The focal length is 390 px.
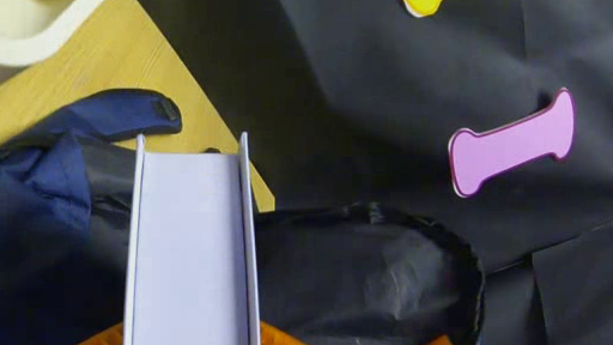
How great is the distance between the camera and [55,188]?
20.0 cm

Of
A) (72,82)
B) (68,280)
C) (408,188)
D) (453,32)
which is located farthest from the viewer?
(408,188)

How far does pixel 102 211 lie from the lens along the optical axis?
248mm

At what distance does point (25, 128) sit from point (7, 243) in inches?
4.39

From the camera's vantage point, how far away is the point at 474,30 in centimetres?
46.4

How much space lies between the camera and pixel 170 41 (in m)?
0.480

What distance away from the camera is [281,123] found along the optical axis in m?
0.595

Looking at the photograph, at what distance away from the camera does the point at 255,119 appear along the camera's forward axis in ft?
1.946

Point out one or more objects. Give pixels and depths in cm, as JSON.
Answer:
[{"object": "dark blue fabric schoolbag", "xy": [31, 235], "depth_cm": 17.9}, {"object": "white-edged book", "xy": [190, 332], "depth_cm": 9.7}]

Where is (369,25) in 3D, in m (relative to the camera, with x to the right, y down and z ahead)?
(0.092, -0.209, 0.453)

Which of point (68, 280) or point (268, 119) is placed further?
point (268, 119)

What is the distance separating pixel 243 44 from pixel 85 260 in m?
0.383

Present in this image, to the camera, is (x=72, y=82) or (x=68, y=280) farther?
(x=72, y=82)

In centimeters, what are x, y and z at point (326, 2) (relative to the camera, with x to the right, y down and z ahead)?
(3.8, -23.7, 43.4)

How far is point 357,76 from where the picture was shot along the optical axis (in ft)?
1.668

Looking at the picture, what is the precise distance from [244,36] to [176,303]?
0.448 meters

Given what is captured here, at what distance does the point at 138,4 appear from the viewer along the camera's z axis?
42.8 cm

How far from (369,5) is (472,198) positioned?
0.423 meters
